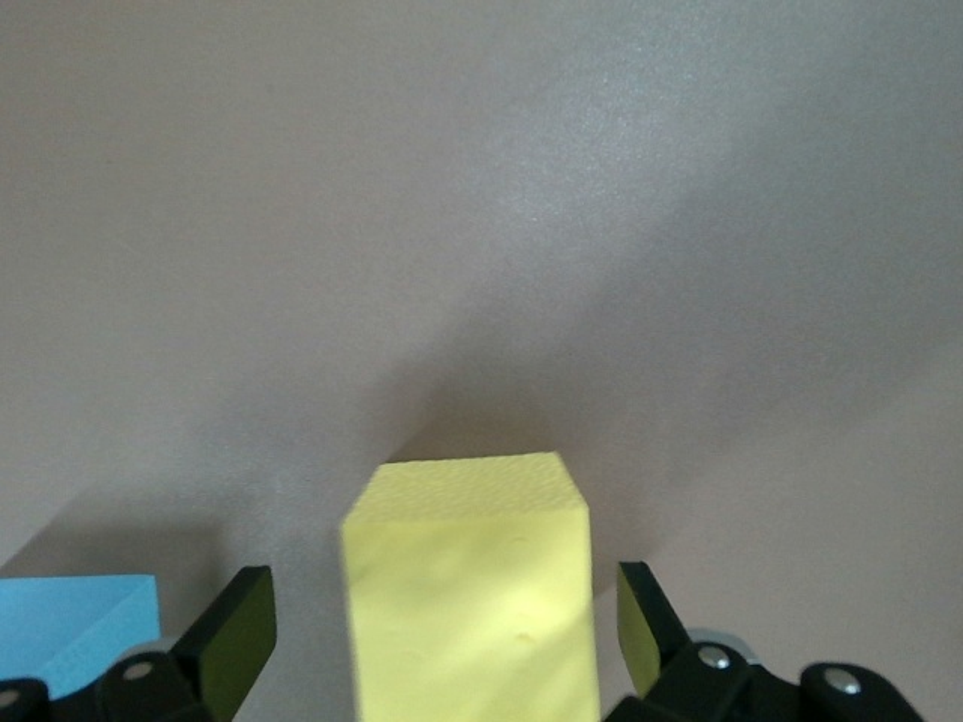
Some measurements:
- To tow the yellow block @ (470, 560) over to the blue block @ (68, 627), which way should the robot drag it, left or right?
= left
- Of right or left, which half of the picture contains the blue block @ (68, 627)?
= left
